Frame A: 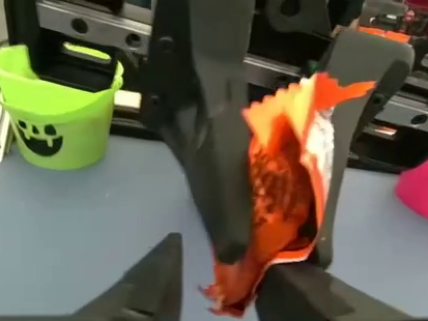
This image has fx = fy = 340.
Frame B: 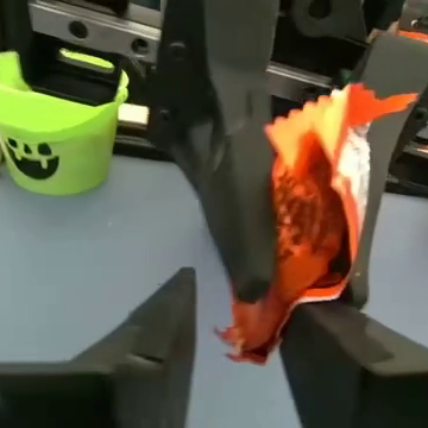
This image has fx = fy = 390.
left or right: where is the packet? right
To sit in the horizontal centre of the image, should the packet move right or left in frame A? left
